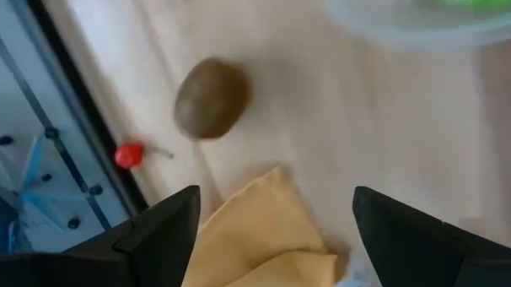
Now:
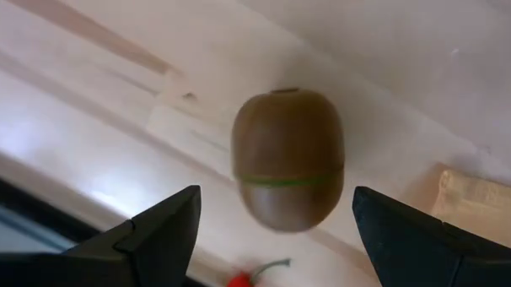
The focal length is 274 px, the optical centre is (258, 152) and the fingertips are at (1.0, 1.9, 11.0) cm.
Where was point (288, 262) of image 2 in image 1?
[172, 156]
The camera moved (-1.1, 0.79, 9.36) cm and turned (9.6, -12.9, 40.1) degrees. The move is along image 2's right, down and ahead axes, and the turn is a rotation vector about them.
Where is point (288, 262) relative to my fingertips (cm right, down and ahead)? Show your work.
Same point in image 1: (172, 156)
Lens distortion: small
Corrected for the turn = (172, 156) rotated by (-9.6, 12.9, -40.1) degrees = (268, 232)
Disparity in y = 232 - 262 = -30 px
Pixels from centre = 232 - 152 = 80 px
Depth = (focal length · move down - pixels from centre · move ahead) / disparity = (274 · 0.79 - 80 · 9.36) / (-30) = (216.46 - 748.8) / (-30) = -532.34 / (-30) = 17.7 cm
Right of the camera = (x - centre x) · depth / focal length = (288 - 258) · 17.7 / 274 = 1.9 cm
Down from the camera = (y - centre y) · depth / focal length = (262 - 152) · 17.7 / 274 = 7.1 cm
From the fingertips = (right, down, depth) - fingertips = (1.9, 7.1, 17.7) - (1.0, 1.9, 11.0) = (0.9, 5.2, 6.7) cm
Between the fingers? no
